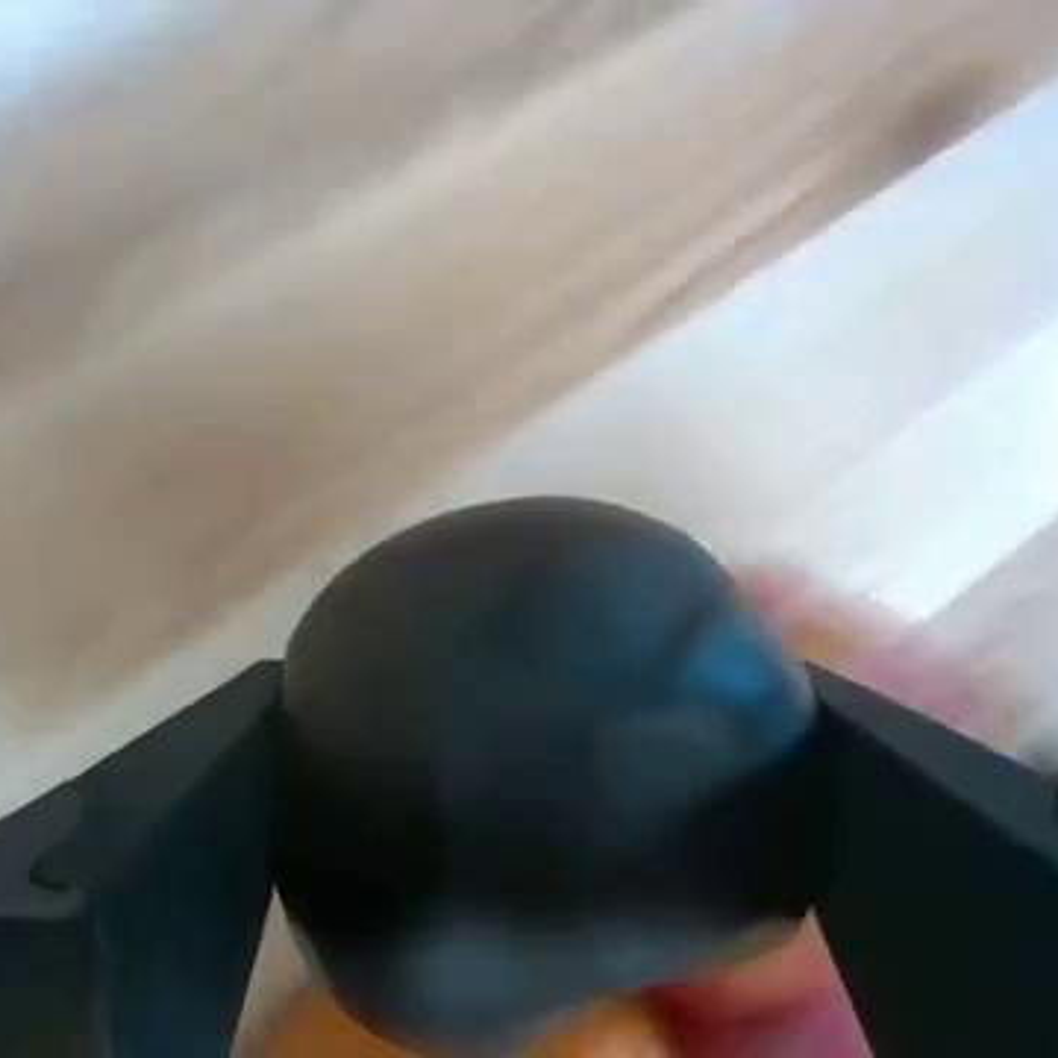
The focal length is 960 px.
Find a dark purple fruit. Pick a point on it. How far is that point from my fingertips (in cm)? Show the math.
Where the fingertips would meet: pixel (547, 705), depth ≈ 11.0 cm
Dark purple fruit: pixel (542, 747), depth ≈ 8.0 cm
Forward = object depth - fingertip depth = 8.0 - 11.0 = -3.0 cm
Right of the fingertips ≈ -0.3 cm
Down from the fingertips ≈ -0.1 cm
Total distance = √(forward² + right² + down²) = √((-3.0)² + (-0.3)² + (-0.1)²) = 3.0 cm
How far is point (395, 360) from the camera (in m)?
0.15
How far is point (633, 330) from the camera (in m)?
0.16
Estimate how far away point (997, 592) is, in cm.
21.4
